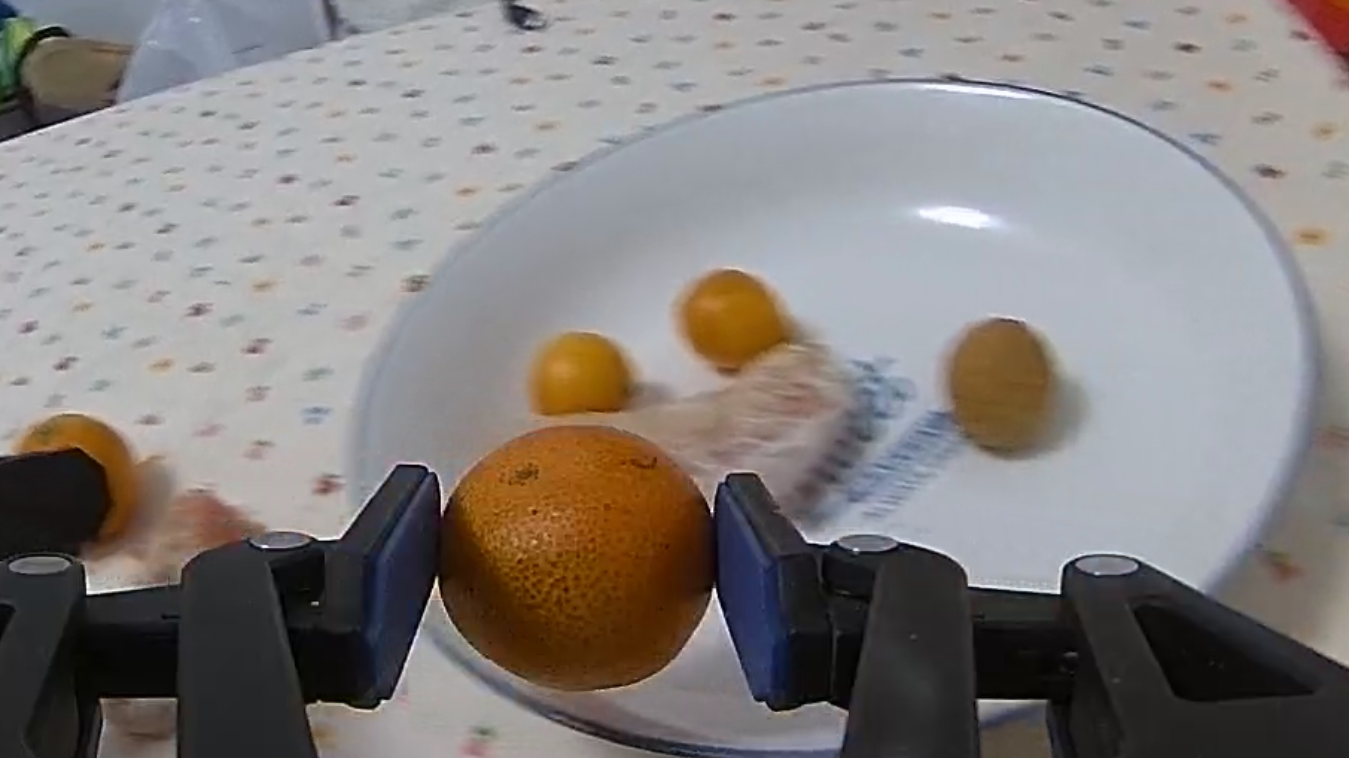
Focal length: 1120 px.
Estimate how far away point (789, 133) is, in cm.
30.9
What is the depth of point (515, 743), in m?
0.206
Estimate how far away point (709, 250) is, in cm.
30.3
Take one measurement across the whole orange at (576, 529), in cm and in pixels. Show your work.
True size ≈ 3.1 cm
Edge pixels: (576, 425), (576, 690)
Apparent size = 690 - 425 = 265 px
